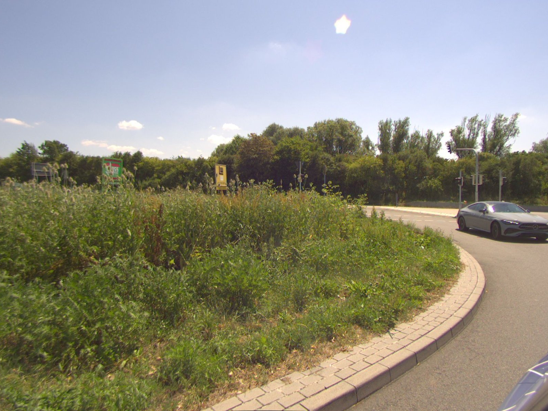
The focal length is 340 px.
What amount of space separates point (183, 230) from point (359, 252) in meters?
3.26

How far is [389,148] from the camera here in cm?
6126

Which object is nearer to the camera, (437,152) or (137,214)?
(137,214)

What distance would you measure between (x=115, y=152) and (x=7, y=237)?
2659 inches

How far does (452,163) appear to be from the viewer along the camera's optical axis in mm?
51292

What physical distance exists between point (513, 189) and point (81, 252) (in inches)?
2274

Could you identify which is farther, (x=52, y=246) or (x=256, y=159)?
(x=256, y=159)

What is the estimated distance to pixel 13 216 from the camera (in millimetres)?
4181

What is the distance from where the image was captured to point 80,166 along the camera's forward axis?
219ft

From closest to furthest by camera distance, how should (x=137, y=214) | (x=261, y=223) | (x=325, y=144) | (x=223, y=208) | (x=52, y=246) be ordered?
(x=52, y=246) → (x=137, y=214) → (x=223, y=208) → (x=261, y=223) → (x=325, y=144)

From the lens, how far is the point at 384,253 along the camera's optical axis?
25.1ft

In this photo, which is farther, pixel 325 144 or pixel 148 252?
pixel 325 144

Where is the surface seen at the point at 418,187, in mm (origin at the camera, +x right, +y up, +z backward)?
(20982, 2502, -49836)

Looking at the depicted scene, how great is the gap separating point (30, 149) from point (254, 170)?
51214mm

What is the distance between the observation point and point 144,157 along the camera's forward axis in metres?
63.8

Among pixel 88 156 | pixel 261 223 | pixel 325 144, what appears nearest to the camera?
pixel 261 223

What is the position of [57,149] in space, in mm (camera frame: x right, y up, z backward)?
(-46627, 11664, -72043)

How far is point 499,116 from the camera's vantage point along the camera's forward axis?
183 ft

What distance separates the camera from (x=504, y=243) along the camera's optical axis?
1227 centimetres

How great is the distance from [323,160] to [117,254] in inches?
1980

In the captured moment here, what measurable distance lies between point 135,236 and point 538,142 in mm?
79699

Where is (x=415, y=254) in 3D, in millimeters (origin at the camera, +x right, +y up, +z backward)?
(3455, -1155, -8398)

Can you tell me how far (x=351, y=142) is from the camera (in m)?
63.2
